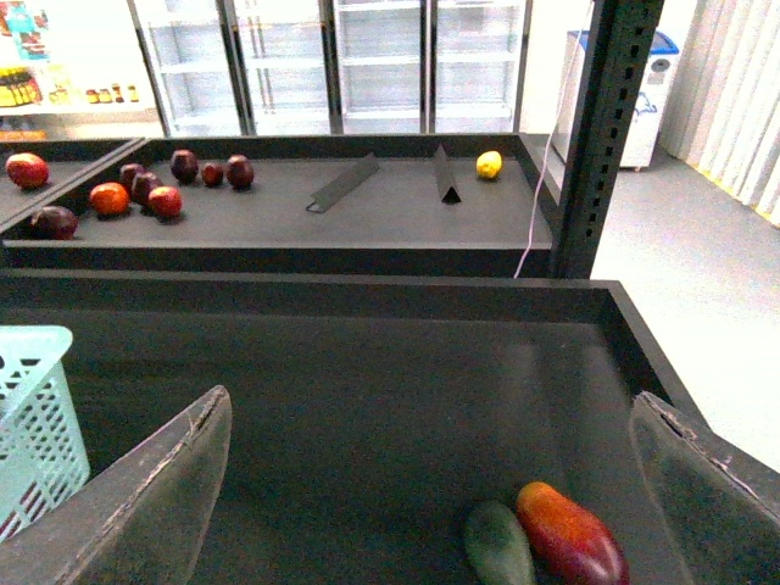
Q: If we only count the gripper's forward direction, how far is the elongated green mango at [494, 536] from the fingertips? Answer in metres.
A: 0.204 metres forward.
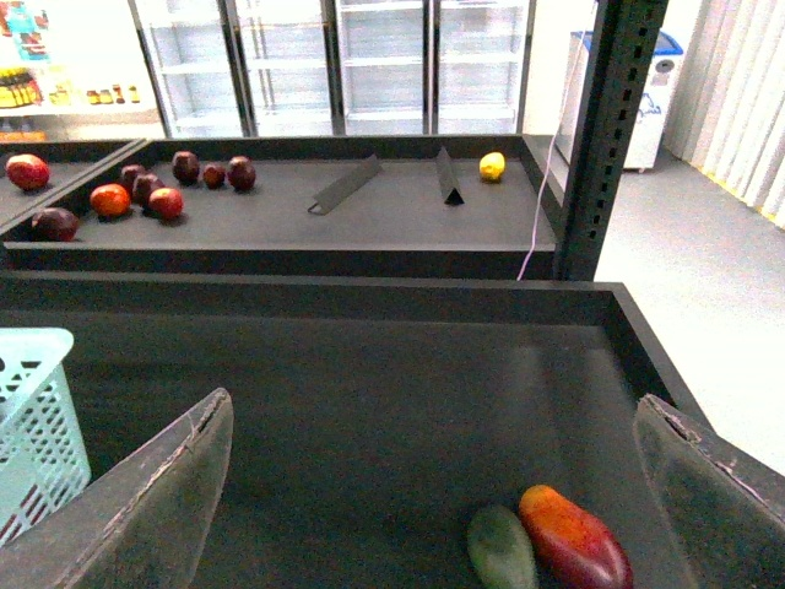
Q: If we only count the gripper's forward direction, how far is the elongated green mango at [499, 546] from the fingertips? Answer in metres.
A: 0.197 metres forward.
